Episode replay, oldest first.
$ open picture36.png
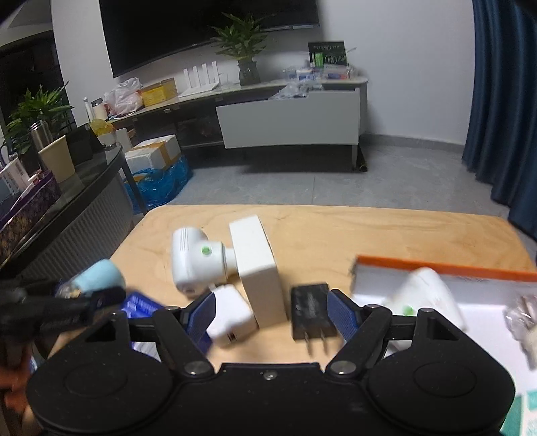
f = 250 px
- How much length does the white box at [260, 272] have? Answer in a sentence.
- Taking its longest dimension, the white box at [260, 272] measures about 0.087 metres.
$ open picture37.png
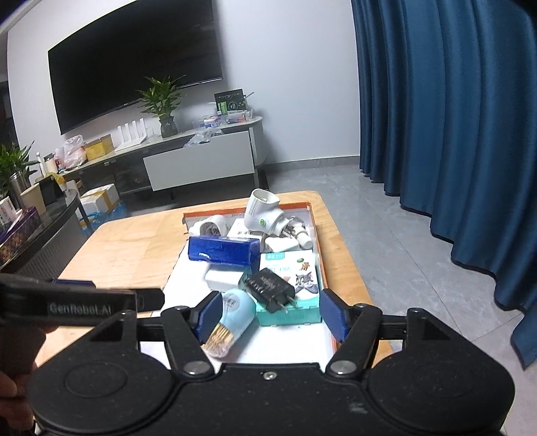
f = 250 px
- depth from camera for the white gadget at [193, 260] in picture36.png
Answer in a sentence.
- The scene depth at the white gadget at [193, 260] in picture36.png is 0.211 metres.
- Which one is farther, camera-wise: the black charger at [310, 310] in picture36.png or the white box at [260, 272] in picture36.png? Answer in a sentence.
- Of the black charger at [310, 310] in picture36.png and the white box at [260, 272] in picture36.png, the camera is farther from the black charger.
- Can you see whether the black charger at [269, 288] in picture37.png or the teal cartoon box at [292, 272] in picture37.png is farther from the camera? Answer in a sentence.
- Looking at the black charger at [269, 288] in picture37.png and the teal cartoon box at [292, 272] in picture37.png, the one further back is the teal cartoon box.
